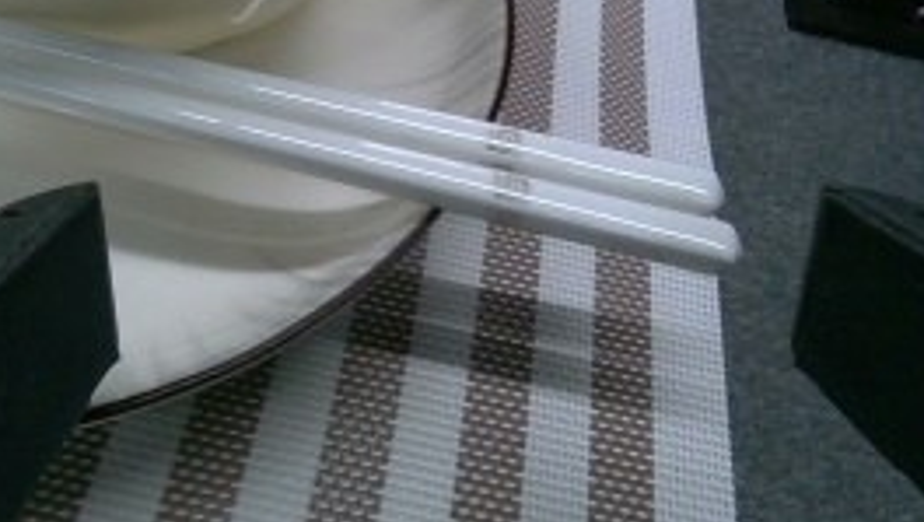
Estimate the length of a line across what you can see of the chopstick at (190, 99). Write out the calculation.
True size ~ 1.3 cm
Edge pixels: (181, 140), (199, 61)
Apparent size = sqrt((199 - 181)**2 + (140 - 61)**2) = 81 px
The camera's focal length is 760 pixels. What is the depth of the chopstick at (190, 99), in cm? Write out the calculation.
Depth = focal length * true size / apparent size = 760 * 1.3 / 81 = 12.2 cm
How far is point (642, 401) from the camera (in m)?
0.136
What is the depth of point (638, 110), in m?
0.177
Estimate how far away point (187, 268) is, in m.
0.132
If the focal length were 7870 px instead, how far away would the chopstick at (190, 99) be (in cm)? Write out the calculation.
Depth = focal length * true size / apparent size = 7870 * 1.3 / 81 = 126.3 cm
